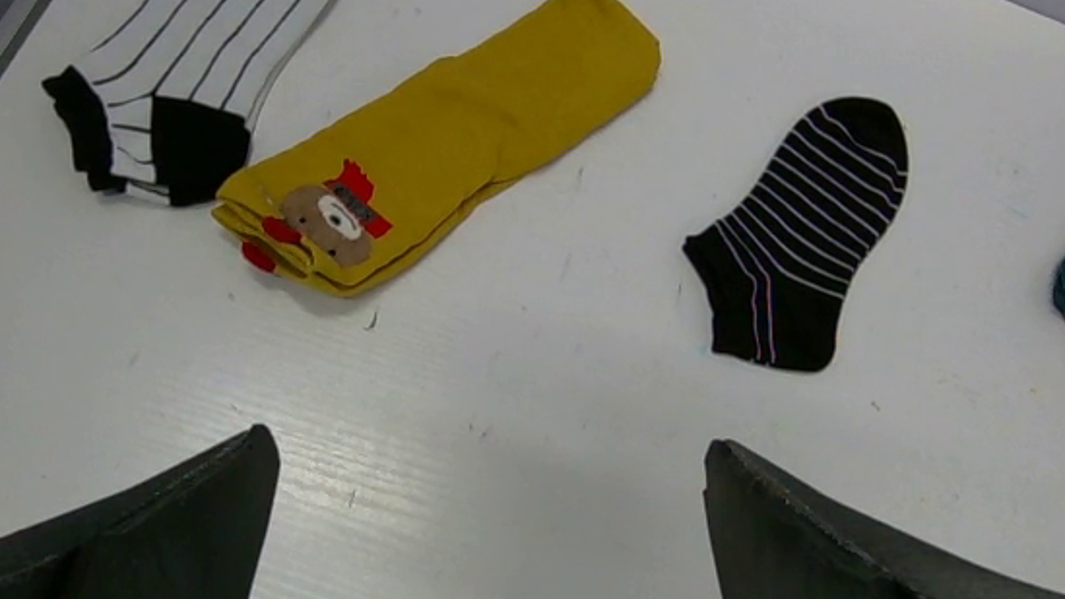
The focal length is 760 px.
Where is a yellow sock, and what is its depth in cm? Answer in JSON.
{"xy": [348, 208], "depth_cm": 38.7}
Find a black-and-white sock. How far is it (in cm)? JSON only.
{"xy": [778, 262], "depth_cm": 43.0}
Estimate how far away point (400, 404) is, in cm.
37.3
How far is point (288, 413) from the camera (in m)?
0.36
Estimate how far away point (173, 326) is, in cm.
36.4
